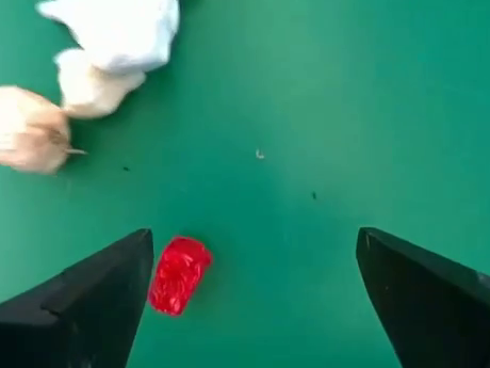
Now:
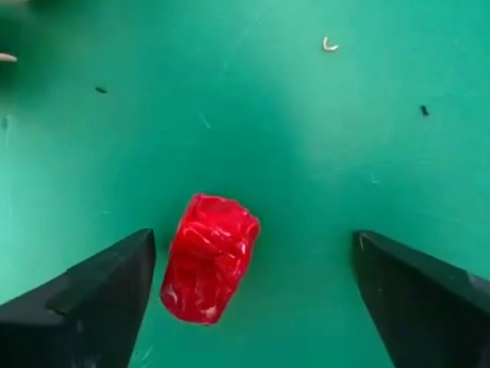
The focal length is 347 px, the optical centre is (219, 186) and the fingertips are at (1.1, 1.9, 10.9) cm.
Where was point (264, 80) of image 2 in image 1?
[221, 170]
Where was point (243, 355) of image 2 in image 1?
[197, 337]
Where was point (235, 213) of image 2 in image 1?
[197, 248]
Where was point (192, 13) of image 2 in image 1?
[184, 130]
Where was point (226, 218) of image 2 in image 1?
[191, 250]
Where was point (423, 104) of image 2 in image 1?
[314, 191]
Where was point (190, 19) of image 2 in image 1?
[183, 133]
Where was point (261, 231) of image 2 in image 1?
[214, 261]
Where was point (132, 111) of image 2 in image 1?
[143, 182]
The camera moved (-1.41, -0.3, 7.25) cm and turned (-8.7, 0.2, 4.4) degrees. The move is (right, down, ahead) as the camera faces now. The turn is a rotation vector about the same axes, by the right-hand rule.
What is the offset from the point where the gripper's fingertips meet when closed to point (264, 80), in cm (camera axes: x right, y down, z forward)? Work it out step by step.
Same point in image 1: (221, 170)
Lens distortion: small
Without the rotation = (221, 170) rotated by (8.7, -0.2, -4.4) degrees = (217, 116)
Parallax in x = 217 - 264 = -47 px
Pixels from centre = 217 - 219 = -2 px
Depth = (focal length × move right - pixels from centre × move ahead) / parallax = (347 × (-1.41) - (-2) × 7.25) / (-47) = (-489.27 - (-14.5)) / (-47) = -474.77 / (-47) = 10.1 cm
Right of the camera = (x - centre x) × depth / focal length = (264 - 219) × 10.1 / 347 = 1.3 cm
Down from the camera = (y - centre y) × depth / focal length = (80 - 186) × 10.1 / 347 = -3.1 cm
Offset = (right, down, depth) - fingertips = (1.3, -3.1, 10.1) - (1.1, 1.9, 10.9) = (0.2, -5.0, -0.8) cm
Would the fingertips close on that exact spot? no
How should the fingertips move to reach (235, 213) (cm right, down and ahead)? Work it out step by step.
Same point in image 1: (197, 248)
Lens distortion: small
Without the rotation = (197, 248) rotated by (8.7, -0.2, -4.4) degrees = (199, 196)
Parallax in x = 199 - 235 = -36 px
Pixels from centre = 199 - 219 = -20 px
Depth = (focal length × move right - pixels from centre × move ahead) / parallax = (347 × (-1.41) - (-20) × 7.25) / (-36) = (-489.27 - (-145)) / (-36) = -344.27 / (-36) = 9.6 cm
Right of the camera = (x - centre x) × depth / focal length = (235 - 219) × 9.6 / 347 = 0.4 cm
Down from the camera = (y - centre y) × depth / focal length = (213 - 186) × 9.6 / 347 = 0.7 cm
Offset = (right, down, depth) - fingertips = (0.4, 0.7, 9.6) - (1.1, 1.9, 10.9) = (-0.7, -1.2, -1.3) cm
Would the fingertips close on that exact spot? maybe
